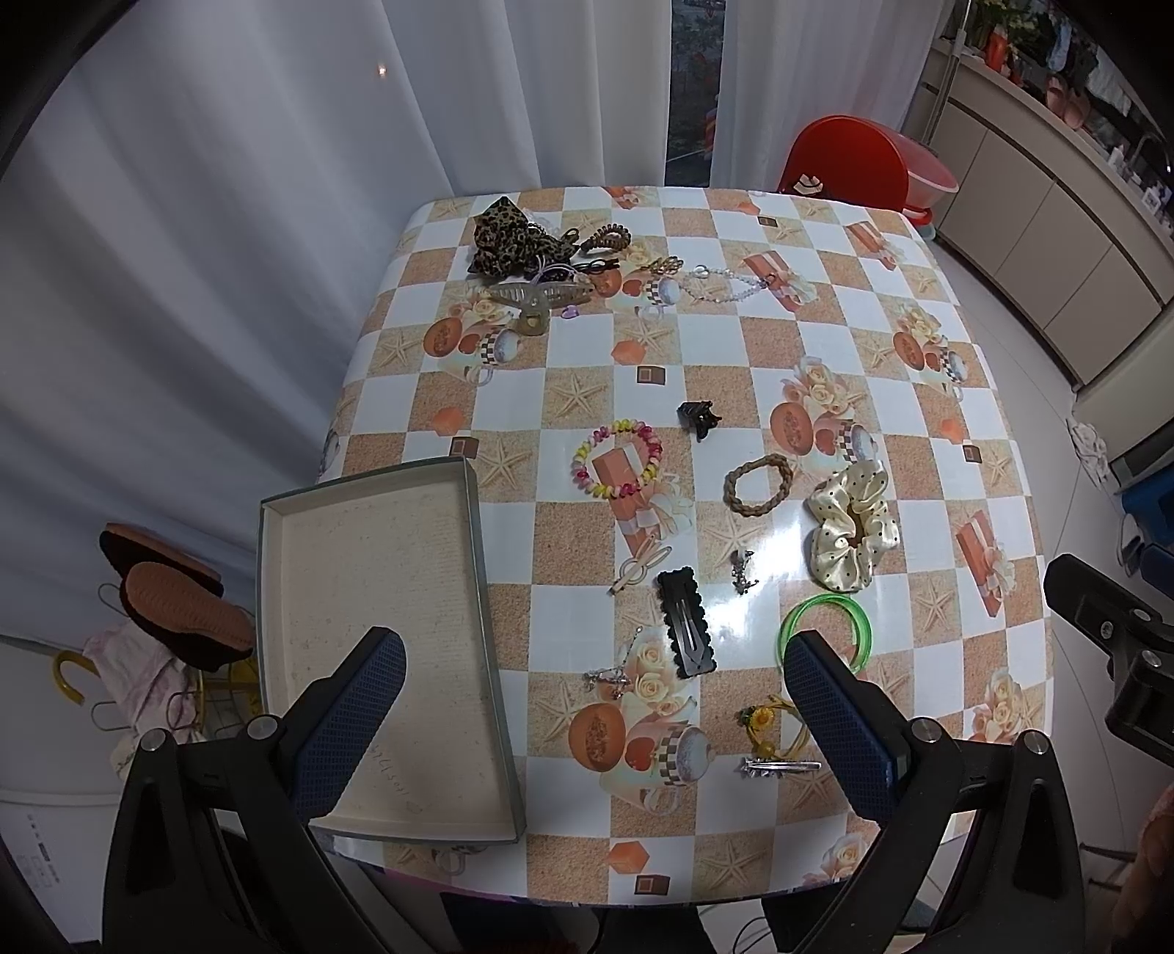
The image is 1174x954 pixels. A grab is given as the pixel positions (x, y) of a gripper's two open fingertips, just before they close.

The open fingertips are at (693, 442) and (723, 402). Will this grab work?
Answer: Yes

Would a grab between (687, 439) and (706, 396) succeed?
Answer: Yes

